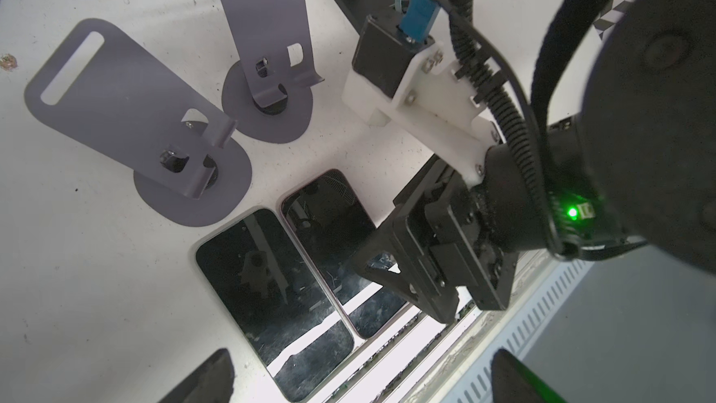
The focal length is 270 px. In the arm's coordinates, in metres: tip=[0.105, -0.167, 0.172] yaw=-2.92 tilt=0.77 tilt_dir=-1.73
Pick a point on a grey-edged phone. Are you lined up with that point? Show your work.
Grey-edged phone: pixel (273, 300)
Spot straight below the gripper: (287, 306)
Error right in the image ≈ -0.012 m
Error up in the image ≈ 0.005 m
Image right, in the arm's axes = (cos(yaw), sin(yaw)) = (cos(-2.92), sin(-2.92)) = (-0.976, -0.220)
Image up, in the arm's axes = (-sin(yaw), cos(yaw)) = (0.220, -0.976)
Move = error right · image right + error up · image up = -0.012 · (-0.976, -0.220) + 0.005 · (0.220, -0.976) = (0.013, -0.002) m
New position = tip + move = (0.105, -0.167) + (0.013, -0.002) = (0.118, -0.169) m
Length of the move = √(0.013² + (-0.002)²) = 0.013 m
Lined up (within 0.02 m)? 0.013 < 0.02, so yes
